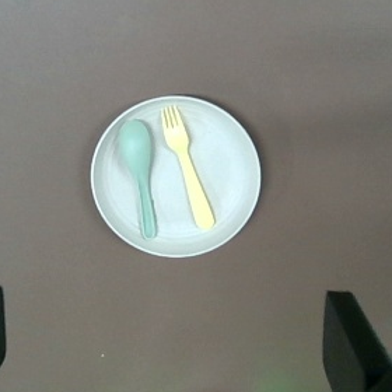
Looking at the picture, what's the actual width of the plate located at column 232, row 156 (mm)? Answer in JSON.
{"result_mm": 200}
